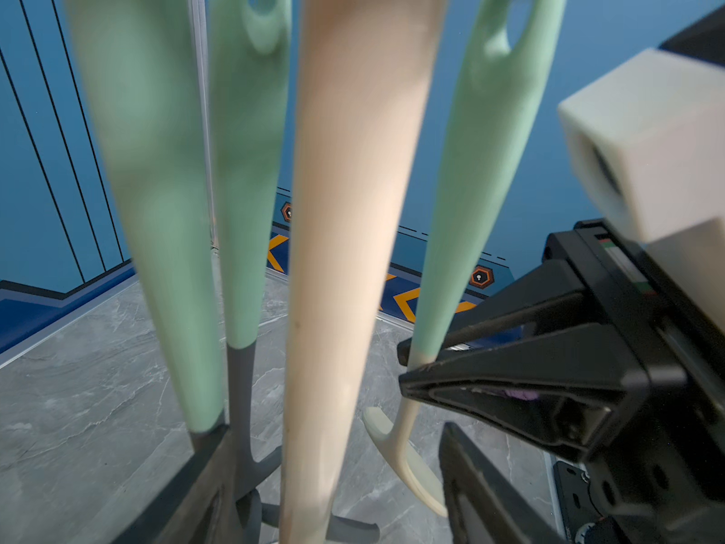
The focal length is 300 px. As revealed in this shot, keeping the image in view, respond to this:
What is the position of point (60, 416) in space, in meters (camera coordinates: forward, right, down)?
(0.340, -0.364, 0.163)

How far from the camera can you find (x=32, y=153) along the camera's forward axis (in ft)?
1.212

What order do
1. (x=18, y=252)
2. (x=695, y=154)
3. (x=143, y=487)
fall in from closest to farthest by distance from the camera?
1. (x=695, y=154)
2. (x=143, y=487)
3. (x=18, y=252)

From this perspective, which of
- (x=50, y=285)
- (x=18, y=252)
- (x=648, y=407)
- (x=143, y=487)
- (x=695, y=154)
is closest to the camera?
(x=695, y=154)

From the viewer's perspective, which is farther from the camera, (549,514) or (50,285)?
(50,285)

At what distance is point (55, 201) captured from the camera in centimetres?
41.1

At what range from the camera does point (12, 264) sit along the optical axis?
0.383 m

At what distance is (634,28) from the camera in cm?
38.6

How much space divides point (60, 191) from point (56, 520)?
394 millimetres

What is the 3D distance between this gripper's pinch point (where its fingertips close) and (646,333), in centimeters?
10.7

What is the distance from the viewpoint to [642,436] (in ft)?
0.380

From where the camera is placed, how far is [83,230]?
1.509 ft

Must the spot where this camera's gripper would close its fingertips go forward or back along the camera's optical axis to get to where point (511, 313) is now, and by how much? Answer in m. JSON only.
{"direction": "forward", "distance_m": 0.037}

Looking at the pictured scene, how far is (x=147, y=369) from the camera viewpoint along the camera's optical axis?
0.411 meters

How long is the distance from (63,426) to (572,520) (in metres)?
0.605

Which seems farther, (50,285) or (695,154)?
(50,285)

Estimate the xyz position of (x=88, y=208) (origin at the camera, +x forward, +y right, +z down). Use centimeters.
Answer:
(45.8, -44.6, -9.7)

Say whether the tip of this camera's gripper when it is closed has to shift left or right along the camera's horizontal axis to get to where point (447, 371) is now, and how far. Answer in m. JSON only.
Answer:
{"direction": "right", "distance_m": 0.042}

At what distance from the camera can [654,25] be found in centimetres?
38.1

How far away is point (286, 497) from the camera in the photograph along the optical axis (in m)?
0.103

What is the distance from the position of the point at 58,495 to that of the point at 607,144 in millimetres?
484

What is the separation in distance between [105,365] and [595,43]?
75.8 centimetres

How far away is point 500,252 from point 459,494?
1.723 ft

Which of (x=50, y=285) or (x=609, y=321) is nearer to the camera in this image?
(x=609, y=321)

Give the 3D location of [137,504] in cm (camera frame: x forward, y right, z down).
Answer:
(29.7, -23.1, 22.3)

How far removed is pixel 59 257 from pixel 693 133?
0.656 meters

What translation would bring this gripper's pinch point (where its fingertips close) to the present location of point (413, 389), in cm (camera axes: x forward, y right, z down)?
(4.7, 3.0, 0.1)
